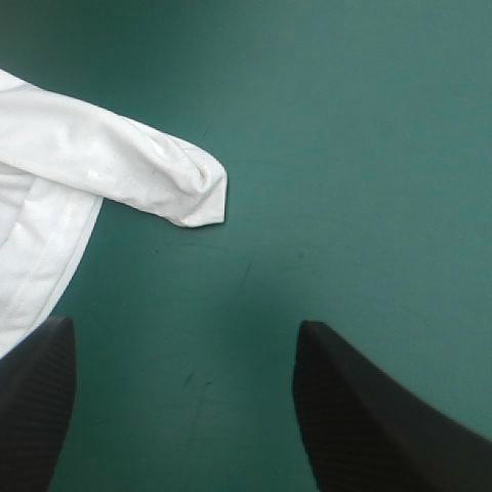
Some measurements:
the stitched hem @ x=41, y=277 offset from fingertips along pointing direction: 0.227 m
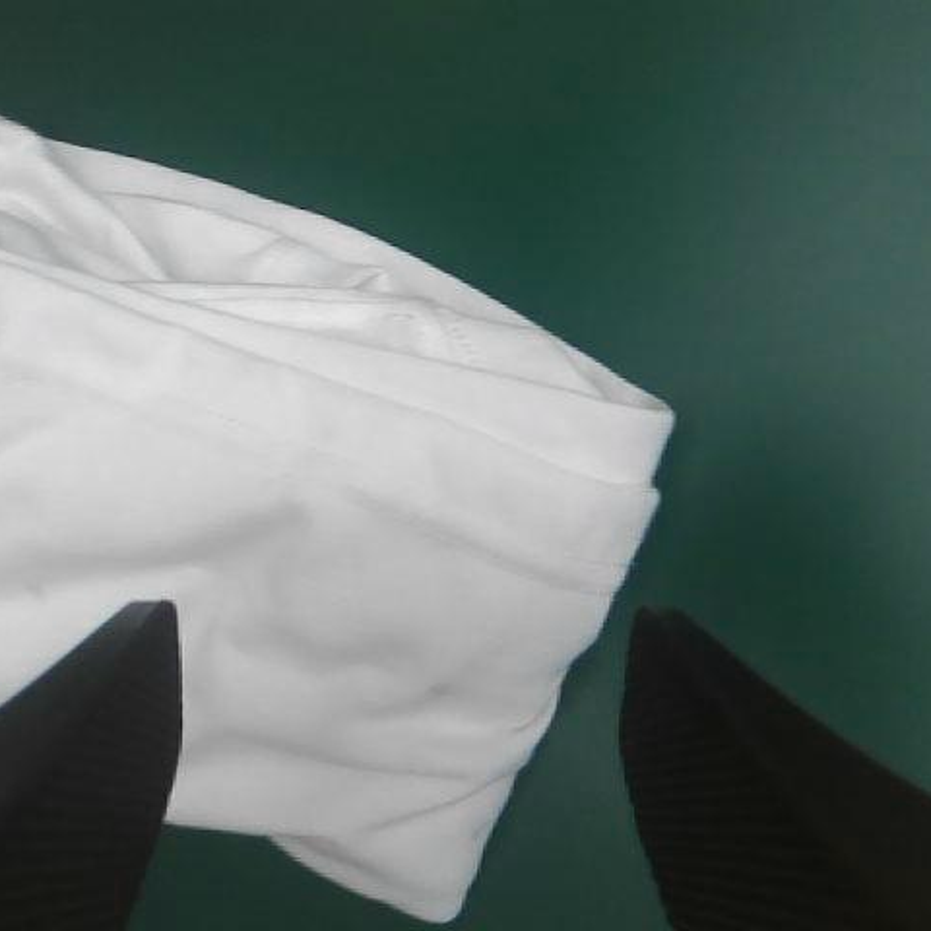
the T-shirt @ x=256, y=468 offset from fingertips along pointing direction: 0.086 m
